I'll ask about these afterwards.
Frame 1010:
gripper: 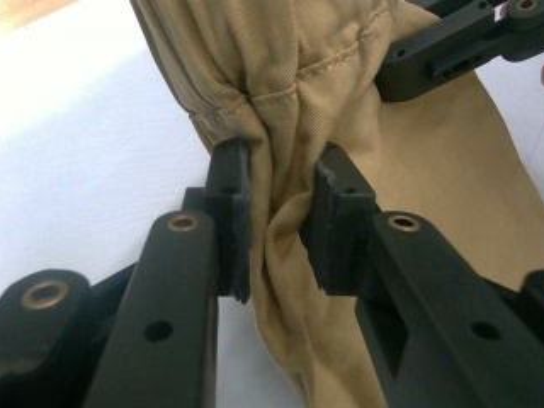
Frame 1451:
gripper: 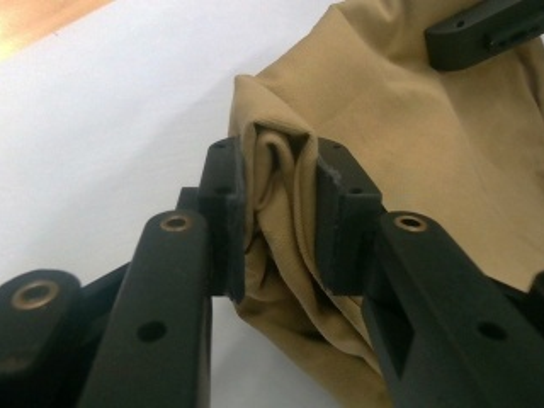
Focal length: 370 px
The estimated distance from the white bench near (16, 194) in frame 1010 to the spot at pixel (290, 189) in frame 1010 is 5.6 in.
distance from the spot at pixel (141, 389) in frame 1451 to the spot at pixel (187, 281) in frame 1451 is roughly 0.8 in
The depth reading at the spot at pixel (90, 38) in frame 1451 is 8.7 in.
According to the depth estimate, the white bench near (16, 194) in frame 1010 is 6.6 in from the camera.
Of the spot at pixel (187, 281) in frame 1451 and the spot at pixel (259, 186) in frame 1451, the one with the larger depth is the spot at pixel (259, 186) in frame 1451.
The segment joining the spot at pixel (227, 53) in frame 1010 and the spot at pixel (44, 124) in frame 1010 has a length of 5.9 in.
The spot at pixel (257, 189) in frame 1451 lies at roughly 3.9 in from the camera.
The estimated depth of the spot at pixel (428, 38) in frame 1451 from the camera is 5.9 in.
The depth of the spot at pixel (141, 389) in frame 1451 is 1.7 in.
